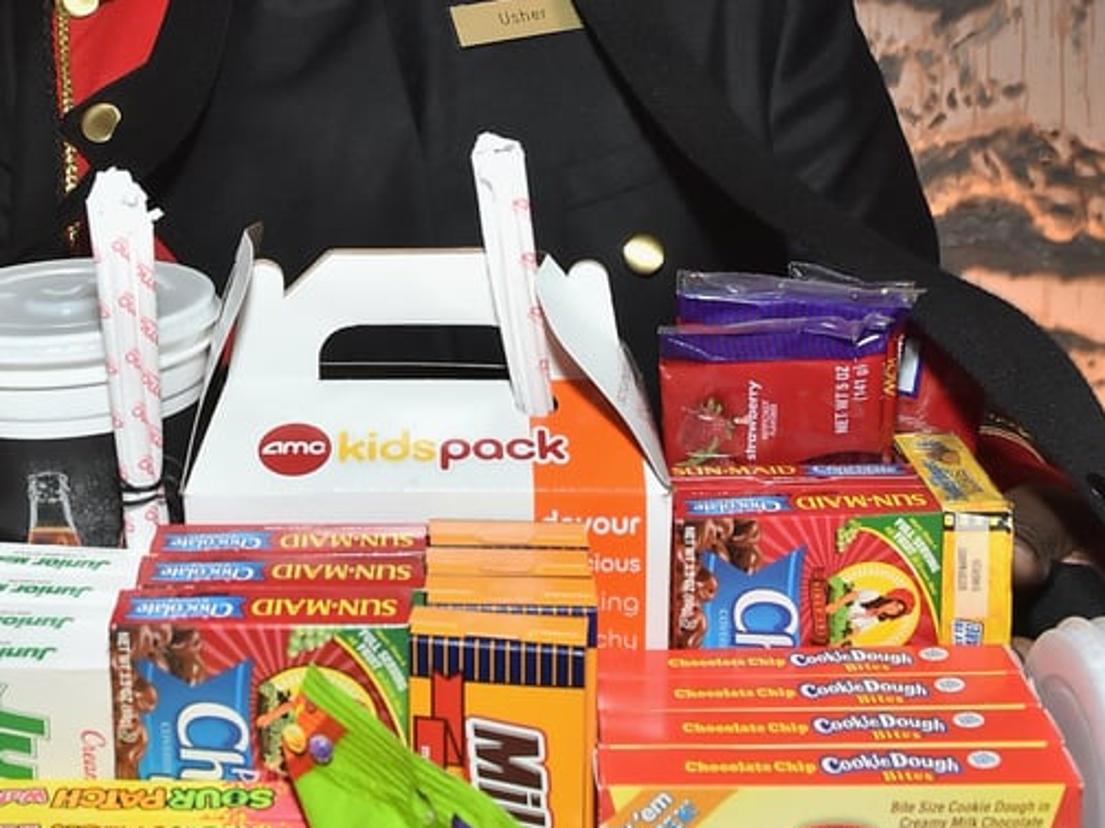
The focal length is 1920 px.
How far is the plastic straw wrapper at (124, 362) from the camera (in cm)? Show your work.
Opposite edges: (110, 171), (150, 543)
Actual size ≈ 16.0 cm
Size in the image = √((150 - 110)² + (543 - 171)²) = 374 px
Depth = focal length × actual size / size in the image = 1920 × 16.0 / 374 = 82.1 cm
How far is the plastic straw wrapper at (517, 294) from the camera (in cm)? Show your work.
Opposite edges: (494, 135), (532, 420)
Actual size ≈ 12.8 cm
Size in the image = √((532 - 494)² + (420 - 135)²) = 288 px
Depth = focal length × actual size / size in the image = 1920 × 12.8 / 288 = 85.3 cm
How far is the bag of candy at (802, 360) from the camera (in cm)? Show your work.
Opposite edges: (658, 373), (899, 373)
Actual size ≈ 11.5 cm
Size in the image = 899 - 658 = 241 px
Depth = focal length × actual size / size in the image = 1920 × 11.5 / 241 = 91.6 cm
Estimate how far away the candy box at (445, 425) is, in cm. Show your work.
Opposite edges: (184, 489), (672, 489)
Actual size ≈ 22.0 cm
Size in the image = 672 - 184 = 488 px
Depth = focal length × actual size / size in the image = 1920 × 22.0 / 488 = 86.6 cm
